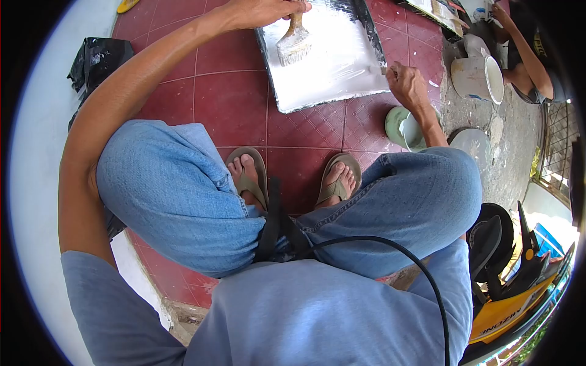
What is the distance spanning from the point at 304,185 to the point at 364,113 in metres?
0.258

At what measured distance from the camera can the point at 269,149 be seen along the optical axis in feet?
1.561

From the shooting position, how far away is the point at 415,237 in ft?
0.526

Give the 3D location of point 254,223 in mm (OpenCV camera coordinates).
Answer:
(-61, 55, 252)

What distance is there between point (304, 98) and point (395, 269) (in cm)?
36.8

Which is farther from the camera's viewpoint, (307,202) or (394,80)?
(307,202)

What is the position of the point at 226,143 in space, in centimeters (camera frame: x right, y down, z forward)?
(-18.6, -10.5, 45.4)

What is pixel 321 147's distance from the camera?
1.604 feet

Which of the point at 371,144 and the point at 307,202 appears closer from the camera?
the point at 371,144

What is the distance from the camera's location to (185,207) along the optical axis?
0.153 metres

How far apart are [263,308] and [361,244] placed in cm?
13.7

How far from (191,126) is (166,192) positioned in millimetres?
133

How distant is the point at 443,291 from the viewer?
155 millimetres

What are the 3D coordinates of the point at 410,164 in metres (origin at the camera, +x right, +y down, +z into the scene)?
(0.117, -0.021, 0.169)

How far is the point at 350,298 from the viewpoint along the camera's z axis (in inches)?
7.06

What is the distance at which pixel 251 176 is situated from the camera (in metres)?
0.460

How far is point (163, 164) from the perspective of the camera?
129 millimetres

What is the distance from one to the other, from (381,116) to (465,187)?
40.1 centimetres

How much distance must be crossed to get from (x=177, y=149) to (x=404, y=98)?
13.94 inches

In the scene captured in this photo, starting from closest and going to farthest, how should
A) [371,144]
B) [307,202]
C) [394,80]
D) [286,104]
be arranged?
[394,80] → [286,104] → [371,144] → [307,202]

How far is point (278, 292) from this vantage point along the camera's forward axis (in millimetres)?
181

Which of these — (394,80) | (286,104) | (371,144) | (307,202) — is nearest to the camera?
(394,80)

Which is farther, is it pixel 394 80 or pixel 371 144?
pixel 371 144
